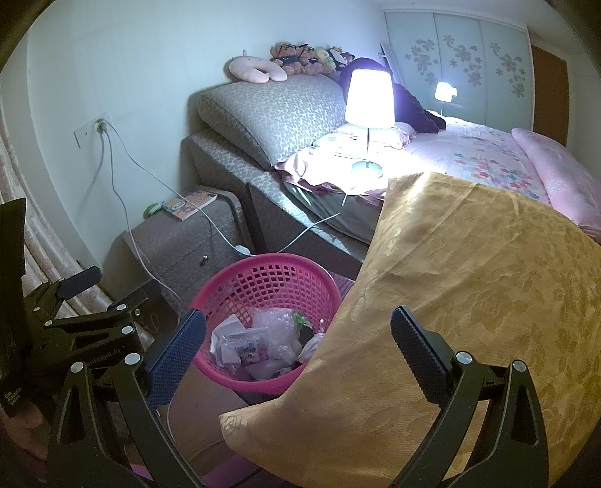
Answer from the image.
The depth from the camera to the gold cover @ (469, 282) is 19 centimeters.
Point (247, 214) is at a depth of 94 centimeters.
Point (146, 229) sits 80 centimeters from the camera.
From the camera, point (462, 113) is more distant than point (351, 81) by 168 centimeters.
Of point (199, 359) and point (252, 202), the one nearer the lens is point (199, 359).
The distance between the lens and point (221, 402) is 67 centimeters.
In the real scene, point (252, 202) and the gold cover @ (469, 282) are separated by 81 centimeters, point to point.
